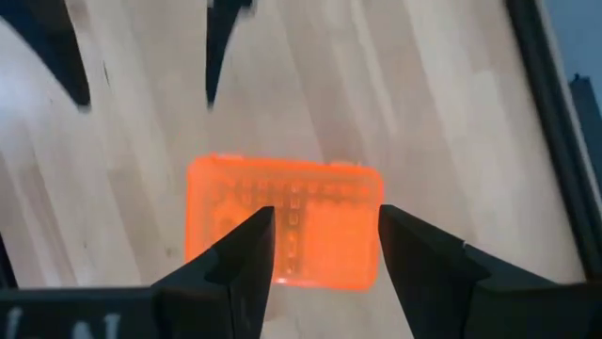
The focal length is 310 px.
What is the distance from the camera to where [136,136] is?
403 millimetres

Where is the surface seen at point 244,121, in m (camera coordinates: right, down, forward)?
(-0.068, -0.060, 0.383)

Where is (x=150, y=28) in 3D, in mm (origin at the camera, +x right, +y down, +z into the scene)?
(-193, -183, 395)

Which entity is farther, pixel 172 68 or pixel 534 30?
pixel 172 68

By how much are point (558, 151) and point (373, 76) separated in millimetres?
214

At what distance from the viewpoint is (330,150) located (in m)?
0.369

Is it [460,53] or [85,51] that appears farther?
[85,51]

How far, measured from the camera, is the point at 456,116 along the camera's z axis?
13.79 inches

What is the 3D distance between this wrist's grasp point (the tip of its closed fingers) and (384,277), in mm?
297

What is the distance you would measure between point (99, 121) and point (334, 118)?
0.315 metres

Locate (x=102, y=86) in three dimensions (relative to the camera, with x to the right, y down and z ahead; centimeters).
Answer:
(-26.4, -11.1, 40.7)

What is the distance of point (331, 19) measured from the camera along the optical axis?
364mm

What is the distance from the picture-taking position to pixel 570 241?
0.340 m

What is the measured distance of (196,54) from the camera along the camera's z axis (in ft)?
1.273

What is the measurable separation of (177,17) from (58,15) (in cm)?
22.9

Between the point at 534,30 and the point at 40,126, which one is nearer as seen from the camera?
the point at 534,30

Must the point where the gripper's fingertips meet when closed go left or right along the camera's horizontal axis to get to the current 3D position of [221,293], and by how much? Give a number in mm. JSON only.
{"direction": "left", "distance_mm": 24}

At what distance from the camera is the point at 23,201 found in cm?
43.0

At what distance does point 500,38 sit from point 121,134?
18.86 inches

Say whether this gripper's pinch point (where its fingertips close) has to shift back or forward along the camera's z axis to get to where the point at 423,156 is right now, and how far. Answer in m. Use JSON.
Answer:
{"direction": "forward", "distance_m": 0.248}

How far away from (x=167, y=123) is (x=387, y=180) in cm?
28.5

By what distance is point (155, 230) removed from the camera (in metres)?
0.404

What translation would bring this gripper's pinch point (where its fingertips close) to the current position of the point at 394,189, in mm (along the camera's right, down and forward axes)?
(102, 5, 250)

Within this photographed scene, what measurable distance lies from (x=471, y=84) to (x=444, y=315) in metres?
0.349

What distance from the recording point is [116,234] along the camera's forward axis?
412 millimetres
